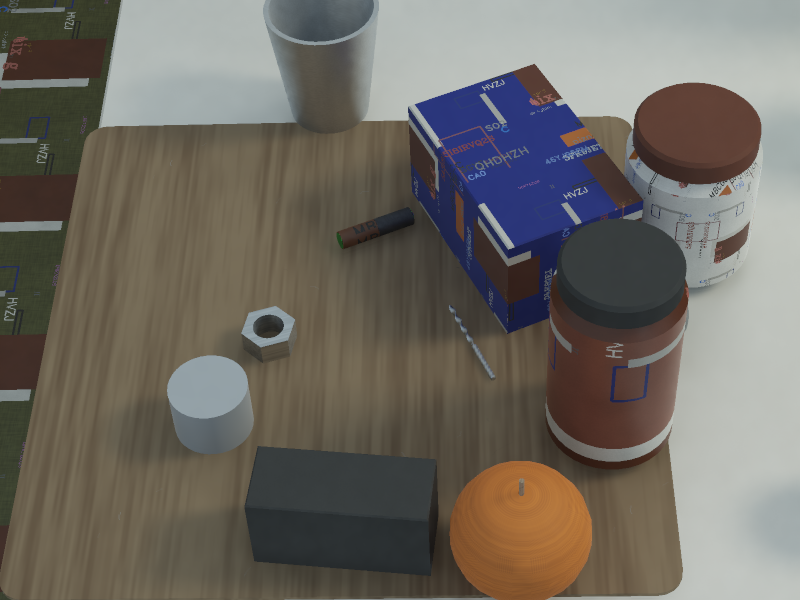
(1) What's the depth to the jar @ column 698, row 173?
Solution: 87 cm
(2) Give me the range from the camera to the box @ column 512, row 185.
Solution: 90 cm
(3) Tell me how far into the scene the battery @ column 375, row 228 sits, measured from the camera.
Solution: 96 cm
